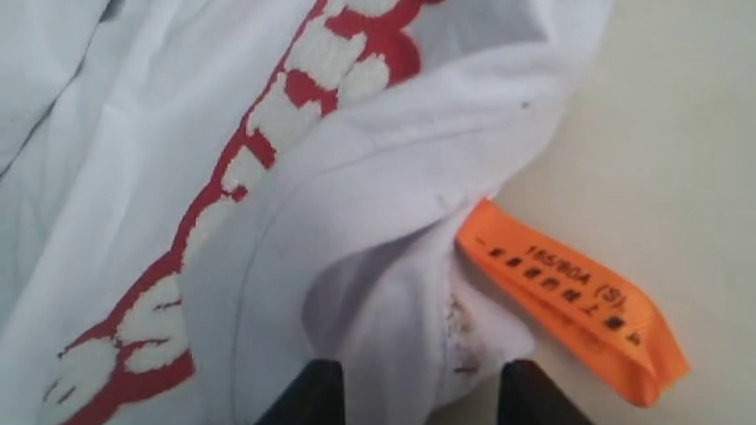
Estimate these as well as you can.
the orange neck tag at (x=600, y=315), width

0.016 m.

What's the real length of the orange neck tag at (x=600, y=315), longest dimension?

0.056 m.

